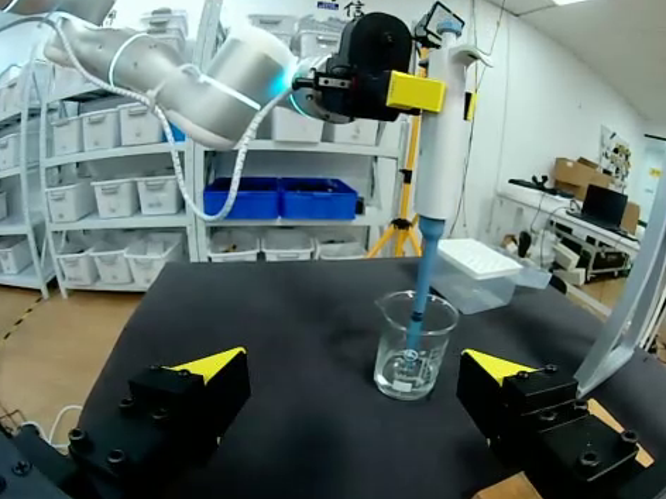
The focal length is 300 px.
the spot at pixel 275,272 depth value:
47 centimetres
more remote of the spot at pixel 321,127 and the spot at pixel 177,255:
the spot at pixel 177,255
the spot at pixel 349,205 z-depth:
162 centimetres
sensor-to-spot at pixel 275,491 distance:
15 centimetres
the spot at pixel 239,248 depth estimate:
183 centimetres
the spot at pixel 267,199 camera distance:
154 centimetres
